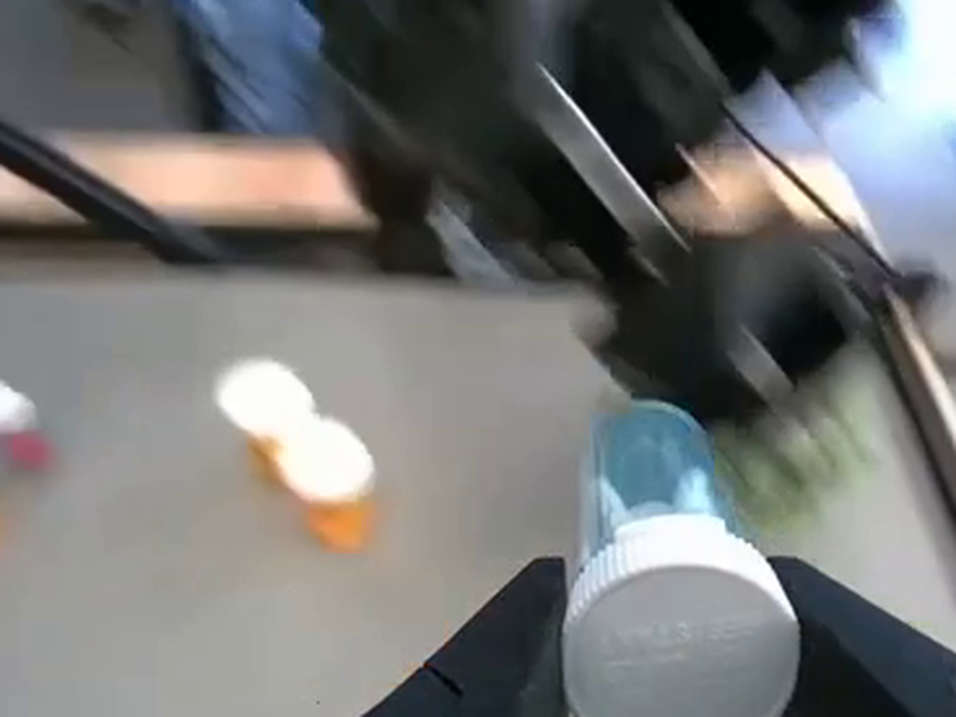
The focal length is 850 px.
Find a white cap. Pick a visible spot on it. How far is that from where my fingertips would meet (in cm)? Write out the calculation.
Where the fingertips would meet: pixel (686, 602), depth ≈ 10.9 cm
White cap: pixel (681, 632), depth ≈ 8.7 cm
Ahead = object depth − fingertip depth = 8.7 − 10.9 = -2.2 cm
Right of the fingertips ≈ -0.3 cm
Down from the fingertips ≈ -0.1 cm
Total distance = √(ahead² + right² + down²) = √((-2.2)² + (-0.3)² + (-0.1)²) = 2.2 cm
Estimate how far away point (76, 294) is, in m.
0.612
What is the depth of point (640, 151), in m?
0.212
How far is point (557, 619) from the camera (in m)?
0.088
